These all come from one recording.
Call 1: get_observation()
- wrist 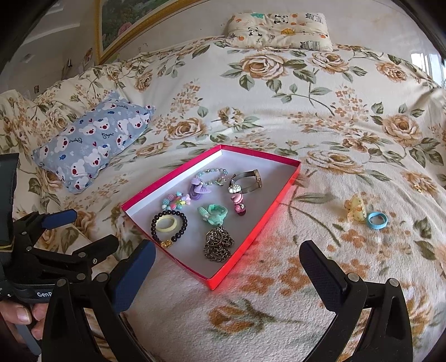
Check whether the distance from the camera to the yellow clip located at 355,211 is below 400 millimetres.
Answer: yes
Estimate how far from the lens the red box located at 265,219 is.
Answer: 224 millimetres
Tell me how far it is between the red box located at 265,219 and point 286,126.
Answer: 444 millimetres
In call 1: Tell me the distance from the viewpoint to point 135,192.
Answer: 355 millimetres
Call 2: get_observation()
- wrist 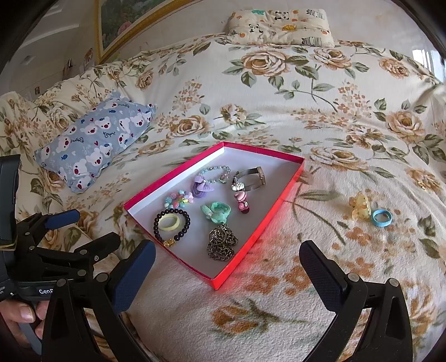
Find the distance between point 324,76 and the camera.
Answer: 432 millimetres
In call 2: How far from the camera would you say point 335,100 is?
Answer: 443 millimetres
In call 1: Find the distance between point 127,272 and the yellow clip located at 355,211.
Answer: 269 millimetres
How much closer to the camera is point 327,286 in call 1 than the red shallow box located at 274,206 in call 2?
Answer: 157 millimetres
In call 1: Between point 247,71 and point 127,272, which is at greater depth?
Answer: point 247,71
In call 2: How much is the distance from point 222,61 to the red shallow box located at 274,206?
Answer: 612 millimetres
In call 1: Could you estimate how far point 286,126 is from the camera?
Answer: 543 millimetres
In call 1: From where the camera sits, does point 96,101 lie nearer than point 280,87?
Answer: no
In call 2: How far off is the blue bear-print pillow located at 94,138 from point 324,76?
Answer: 881 millimetres
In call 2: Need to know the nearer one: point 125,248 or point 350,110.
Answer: point 125,248
